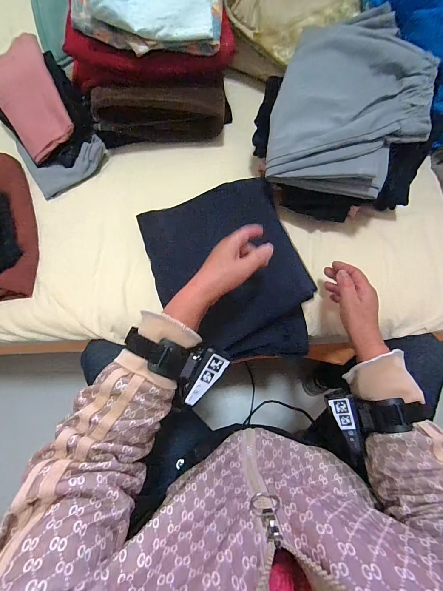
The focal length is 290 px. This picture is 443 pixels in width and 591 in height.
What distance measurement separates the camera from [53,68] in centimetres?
56.3

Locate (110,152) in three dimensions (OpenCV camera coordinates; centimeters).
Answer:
(-22.7, -29.2, 58.6)

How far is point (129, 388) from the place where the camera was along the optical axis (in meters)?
0.267

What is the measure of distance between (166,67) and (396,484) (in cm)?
66.7

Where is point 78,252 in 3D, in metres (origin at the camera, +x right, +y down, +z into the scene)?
(-0.257, -0.078, 0.517)

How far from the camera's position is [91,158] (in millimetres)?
557

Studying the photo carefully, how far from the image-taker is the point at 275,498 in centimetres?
22.2

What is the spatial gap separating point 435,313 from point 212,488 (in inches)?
17.94

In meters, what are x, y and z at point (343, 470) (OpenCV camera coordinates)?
(0.149, 0.214, 0.352)

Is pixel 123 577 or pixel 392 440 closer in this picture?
pixel 123 577

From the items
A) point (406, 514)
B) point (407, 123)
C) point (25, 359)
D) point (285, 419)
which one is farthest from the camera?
point (25, 359)

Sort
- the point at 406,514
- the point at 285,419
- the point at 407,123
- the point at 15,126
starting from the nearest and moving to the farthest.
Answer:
1. the point at 406,514
2. the point at 407,123
3. the point at 15,126
4. the point at 285,419

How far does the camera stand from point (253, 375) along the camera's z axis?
0.891 meters

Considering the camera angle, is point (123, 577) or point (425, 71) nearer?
point (123, 577)

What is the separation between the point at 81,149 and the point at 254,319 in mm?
468

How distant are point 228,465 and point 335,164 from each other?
1.373 ft

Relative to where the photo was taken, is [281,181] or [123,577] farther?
[281,181]

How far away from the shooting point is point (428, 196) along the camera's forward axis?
51.9 centimetres

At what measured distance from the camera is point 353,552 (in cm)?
17.0

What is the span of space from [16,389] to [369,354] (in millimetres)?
1169

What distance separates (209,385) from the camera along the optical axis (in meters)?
0.318

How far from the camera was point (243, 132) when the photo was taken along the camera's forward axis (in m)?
0.581

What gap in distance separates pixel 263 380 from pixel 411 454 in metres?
0.590
